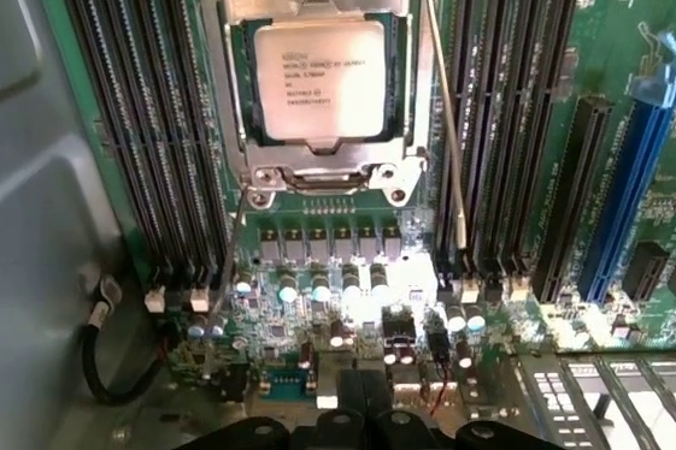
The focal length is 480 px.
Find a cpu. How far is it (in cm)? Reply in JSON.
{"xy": [319, 78], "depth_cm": 15.9}
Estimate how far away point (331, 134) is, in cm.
17.0
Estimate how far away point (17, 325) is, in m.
0.144
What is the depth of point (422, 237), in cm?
20.4
